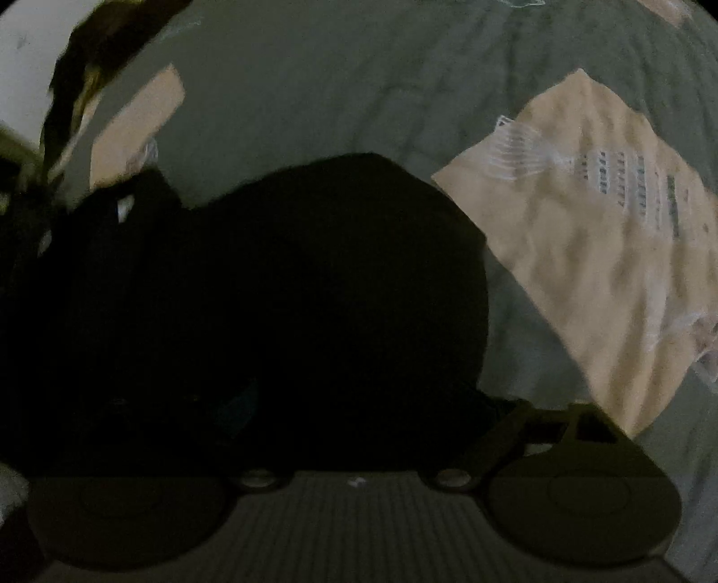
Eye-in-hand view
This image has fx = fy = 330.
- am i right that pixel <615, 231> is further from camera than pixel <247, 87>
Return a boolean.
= False
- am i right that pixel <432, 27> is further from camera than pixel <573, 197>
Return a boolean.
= True
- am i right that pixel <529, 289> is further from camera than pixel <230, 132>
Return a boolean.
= False
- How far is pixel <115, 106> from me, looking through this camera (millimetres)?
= 340
